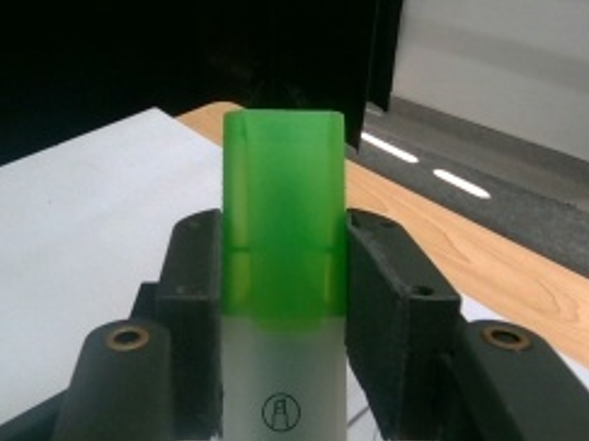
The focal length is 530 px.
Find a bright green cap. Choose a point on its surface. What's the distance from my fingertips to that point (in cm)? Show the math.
Where the fingertips would meet: pixel (278, 255), depth ≈ 11.2 cm
Bright green cap: pixel (282, 144), depth ≈ 9.3 cm
Forward = object depth - fingertip depth = 9.3 - 11.2 = -1.9 cm
Right of the fingertips ≈ -0.1 cm
Down from the fingertips ≈ -2.1 cm
Distance = √(forward² + right² + down²) = √((-1.9)² + (-0.1)² + (-2.1)²) = 2.8 cm
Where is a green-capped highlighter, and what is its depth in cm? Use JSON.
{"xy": [284, 432], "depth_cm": 8.9}
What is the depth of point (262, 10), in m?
1.394
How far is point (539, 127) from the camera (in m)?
1.531
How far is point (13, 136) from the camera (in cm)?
105.8
